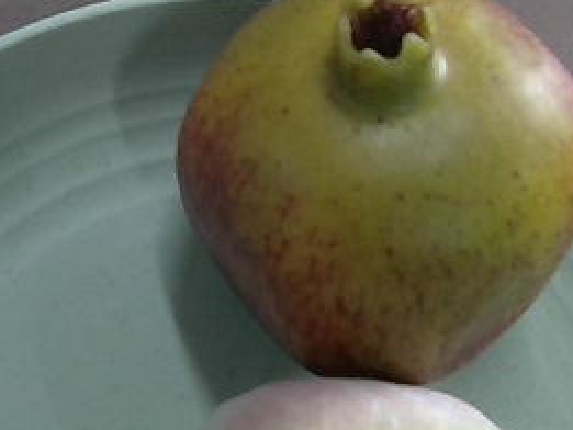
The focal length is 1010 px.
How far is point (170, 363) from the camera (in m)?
0.221
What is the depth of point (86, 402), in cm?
21.6
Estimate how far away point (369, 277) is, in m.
0.166
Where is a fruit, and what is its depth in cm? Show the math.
Position in the image: (385, 141)
Endpoints: (244, 25), (526, 308)
Span in pixels = sqrt((526 - 244)**2 + (308 - 25)**2) = 400 px
Physical span ~ 7.1 cm
Distance = focal length * physical span / span in pixels = 1010 * 7.1 / 400 = 17.9 cm
